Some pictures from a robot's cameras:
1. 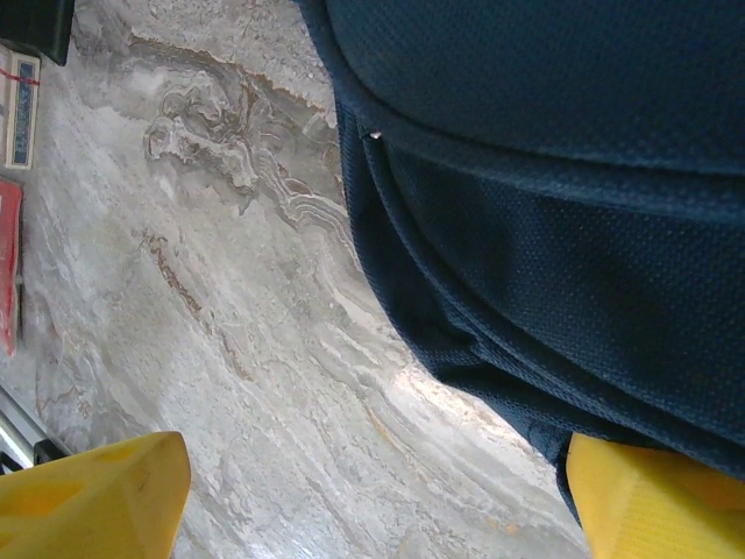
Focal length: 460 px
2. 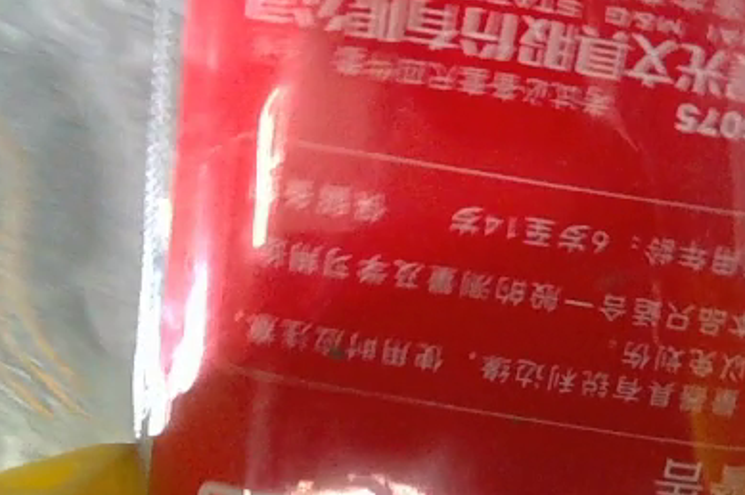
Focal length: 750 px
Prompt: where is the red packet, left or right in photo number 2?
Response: right

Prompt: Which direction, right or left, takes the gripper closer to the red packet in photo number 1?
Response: left

